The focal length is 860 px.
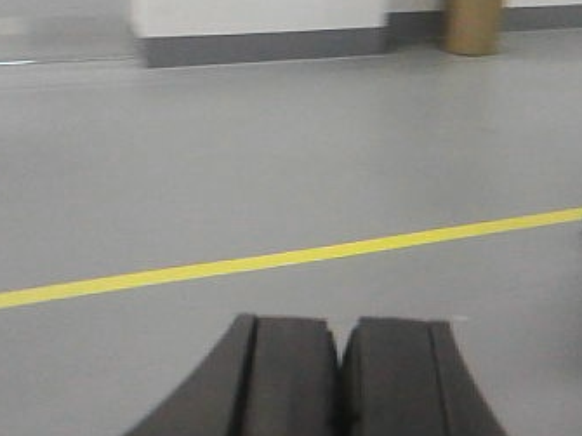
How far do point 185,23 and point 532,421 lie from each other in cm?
221.6

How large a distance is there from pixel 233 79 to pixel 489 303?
68.49 inches

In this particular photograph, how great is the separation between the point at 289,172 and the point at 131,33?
3.796 feet

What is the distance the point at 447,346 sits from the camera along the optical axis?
12.0 centimetres

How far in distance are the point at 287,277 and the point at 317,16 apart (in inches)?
70.72

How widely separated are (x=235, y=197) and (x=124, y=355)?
2.439 ft

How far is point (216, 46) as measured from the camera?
3.31 metres

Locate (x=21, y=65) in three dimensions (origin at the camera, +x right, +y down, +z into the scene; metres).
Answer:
(-0.991, -0.568, 3.194)

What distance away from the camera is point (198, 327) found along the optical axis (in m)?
1.68

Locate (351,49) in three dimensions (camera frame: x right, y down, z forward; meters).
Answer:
(0.255, -0.702, 3.513)

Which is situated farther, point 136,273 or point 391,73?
point 391,73

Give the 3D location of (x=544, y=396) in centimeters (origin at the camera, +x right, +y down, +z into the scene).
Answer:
(46.2, 32.4, 155.1)

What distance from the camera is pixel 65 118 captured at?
2.76m

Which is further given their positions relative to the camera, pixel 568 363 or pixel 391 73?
pixel 391 73

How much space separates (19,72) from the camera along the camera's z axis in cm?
322.0

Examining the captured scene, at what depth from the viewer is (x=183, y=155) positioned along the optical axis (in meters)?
2.51

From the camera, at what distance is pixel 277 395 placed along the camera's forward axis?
0.11m

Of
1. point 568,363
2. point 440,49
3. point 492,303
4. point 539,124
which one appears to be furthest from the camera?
point 440,49

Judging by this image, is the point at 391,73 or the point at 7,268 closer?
the point at 7,268

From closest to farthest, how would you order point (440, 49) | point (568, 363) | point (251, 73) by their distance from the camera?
1. point (568, 363)
2. point (251, 73)
3. point (440, 49)

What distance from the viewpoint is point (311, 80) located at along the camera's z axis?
3295 millimetres

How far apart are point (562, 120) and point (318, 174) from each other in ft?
3.41

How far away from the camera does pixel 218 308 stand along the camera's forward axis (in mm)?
1754
